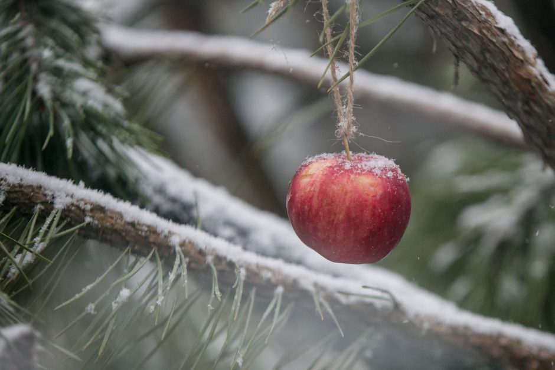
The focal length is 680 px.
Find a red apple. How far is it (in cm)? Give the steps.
Location: (349, 206)
Edges: (287, 196), (410, 215)
Size in the image = sqrt((410 - 287)^2 + (215 - 196)^2) = 124 px
True size: about 6.6 cm
Depth = focal length * true size / size in the image = 680 * 6.6 / 124 = 36.2 cm
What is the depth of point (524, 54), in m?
0.372
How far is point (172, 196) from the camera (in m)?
0.460
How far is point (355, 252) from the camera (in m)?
0.358
